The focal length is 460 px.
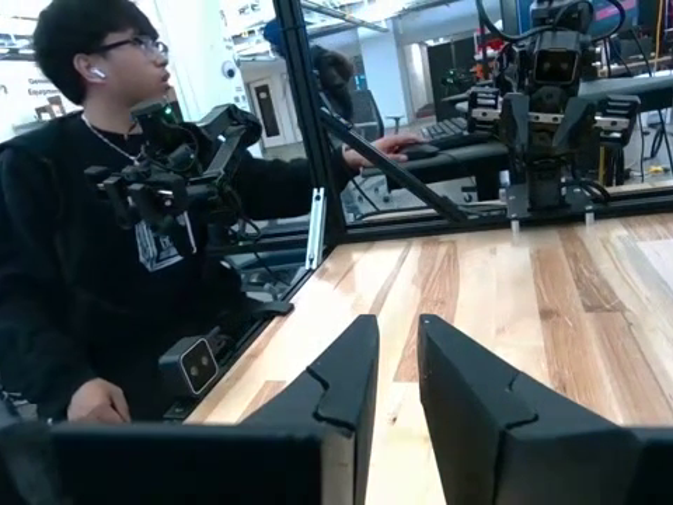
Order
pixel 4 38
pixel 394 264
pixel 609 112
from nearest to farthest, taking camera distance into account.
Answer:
pixel 609 112, pixel 394 264, pixel 4 38

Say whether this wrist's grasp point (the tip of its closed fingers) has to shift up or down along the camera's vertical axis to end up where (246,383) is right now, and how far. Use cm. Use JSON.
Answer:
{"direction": "down", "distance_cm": 11.3}

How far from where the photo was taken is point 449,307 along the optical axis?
520mm

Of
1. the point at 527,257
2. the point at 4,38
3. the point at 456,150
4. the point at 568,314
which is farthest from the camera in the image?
the point at 4,38

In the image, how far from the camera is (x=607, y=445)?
36 mm

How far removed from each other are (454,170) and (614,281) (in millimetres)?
659

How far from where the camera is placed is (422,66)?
3918 millimetres

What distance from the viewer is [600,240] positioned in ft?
1.991

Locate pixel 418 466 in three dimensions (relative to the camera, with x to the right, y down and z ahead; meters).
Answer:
(0.058, 0.150, 0.315)

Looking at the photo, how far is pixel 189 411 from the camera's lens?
1.426 feet

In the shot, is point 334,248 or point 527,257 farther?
point 334,248

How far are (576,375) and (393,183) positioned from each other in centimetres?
55.1

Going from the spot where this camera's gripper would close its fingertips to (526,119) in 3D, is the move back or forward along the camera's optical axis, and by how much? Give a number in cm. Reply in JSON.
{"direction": "forward", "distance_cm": 39.2}

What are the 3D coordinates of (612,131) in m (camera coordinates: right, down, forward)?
(0.314, -0.138, 0.501)

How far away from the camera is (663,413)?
1.013 ft

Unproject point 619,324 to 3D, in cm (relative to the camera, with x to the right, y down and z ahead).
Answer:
(26.9, 6.9, 41.9)

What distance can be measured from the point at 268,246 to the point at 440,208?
343mm

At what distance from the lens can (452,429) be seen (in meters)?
0.076

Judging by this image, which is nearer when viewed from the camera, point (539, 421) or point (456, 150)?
point (539, 421)

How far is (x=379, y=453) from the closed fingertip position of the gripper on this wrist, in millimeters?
261

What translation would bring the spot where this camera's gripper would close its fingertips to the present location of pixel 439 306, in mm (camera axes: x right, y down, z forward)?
(106, 44, 420)

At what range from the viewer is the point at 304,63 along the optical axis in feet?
2.443

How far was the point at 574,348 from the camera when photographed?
400mm

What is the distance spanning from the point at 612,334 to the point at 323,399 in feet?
1.412

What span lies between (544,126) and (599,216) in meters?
0.248

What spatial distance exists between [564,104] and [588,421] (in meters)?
0.540

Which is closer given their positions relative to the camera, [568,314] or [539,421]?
[539,421]
